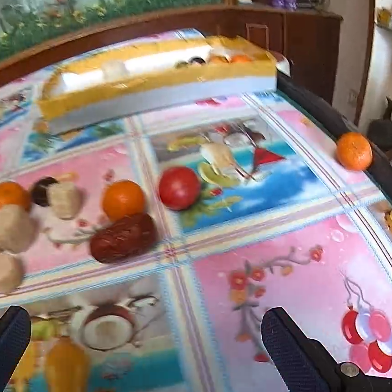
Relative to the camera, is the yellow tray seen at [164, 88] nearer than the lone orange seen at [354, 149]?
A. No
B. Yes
A

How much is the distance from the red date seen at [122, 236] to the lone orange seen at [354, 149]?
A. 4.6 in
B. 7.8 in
B

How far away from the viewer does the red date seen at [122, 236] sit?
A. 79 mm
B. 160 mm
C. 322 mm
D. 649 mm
B

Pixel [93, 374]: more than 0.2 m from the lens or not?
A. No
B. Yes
A

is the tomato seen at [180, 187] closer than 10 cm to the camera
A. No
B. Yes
A

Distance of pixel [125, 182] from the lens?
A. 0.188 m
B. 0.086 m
A

